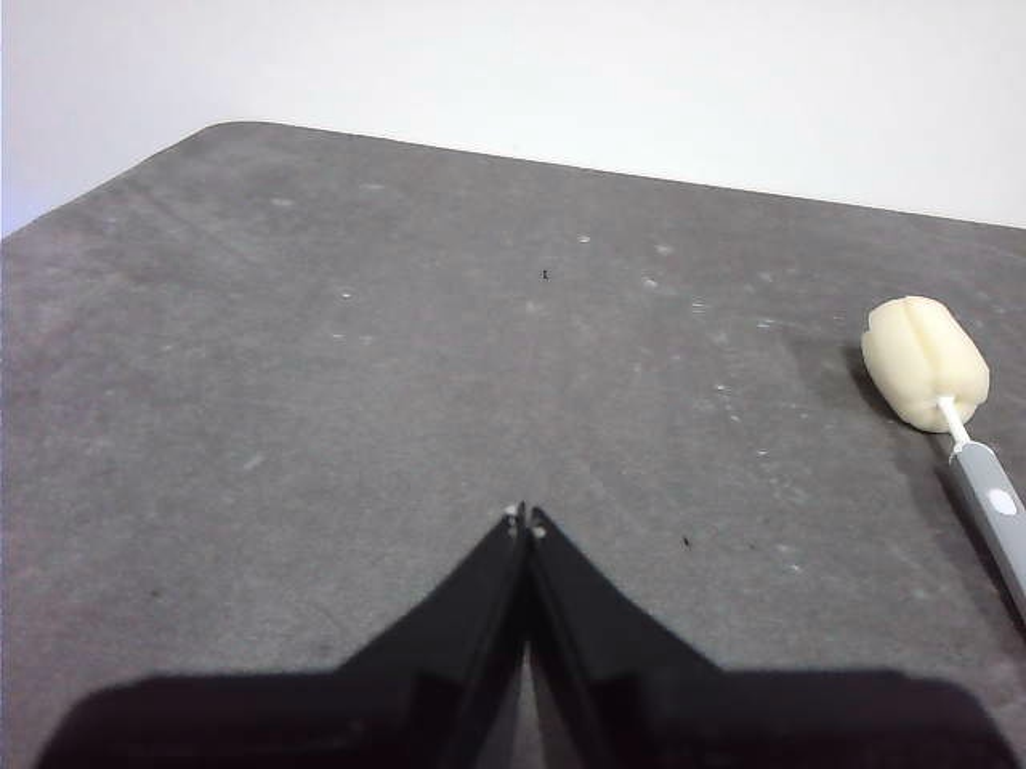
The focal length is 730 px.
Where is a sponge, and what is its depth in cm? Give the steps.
Position in the image: (920, 356)
Edges: (882, 305), (964, 420)
Span in the image = √((964 − 882)² + (420 − 305)²) = 141 px
True span ≈ 7.8 cm
Distance from the camera = focal length × true span / span in the image = 730 × 7.8 / 141 = 40.4 cm
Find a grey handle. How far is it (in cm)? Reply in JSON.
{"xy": [996, 505], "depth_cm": 31.9}
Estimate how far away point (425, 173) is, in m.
0.661
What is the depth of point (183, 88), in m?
0.714
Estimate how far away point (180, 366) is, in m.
0.362
